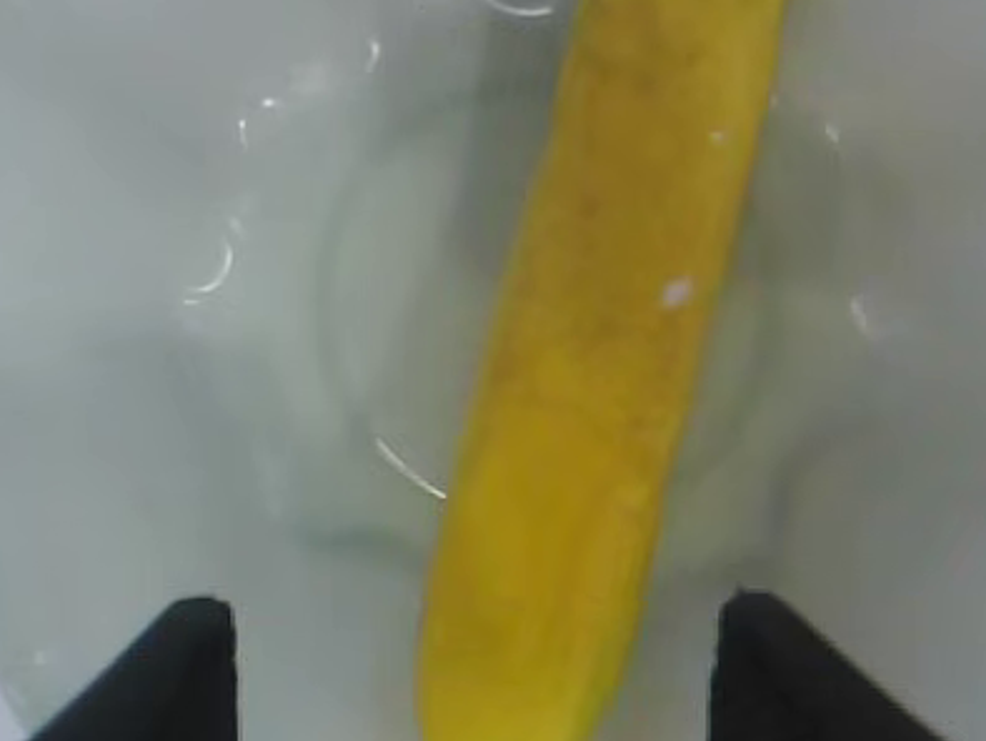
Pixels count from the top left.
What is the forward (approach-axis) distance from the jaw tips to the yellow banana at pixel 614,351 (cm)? about 8.1 centimeters
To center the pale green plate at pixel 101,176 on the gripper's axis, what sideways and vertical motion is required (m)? left 0.070 meters, up 0.020 meters
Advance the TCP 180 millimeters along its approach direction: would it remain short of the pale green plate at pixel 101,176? no
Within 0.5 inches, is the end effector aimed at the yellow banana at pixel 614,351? no
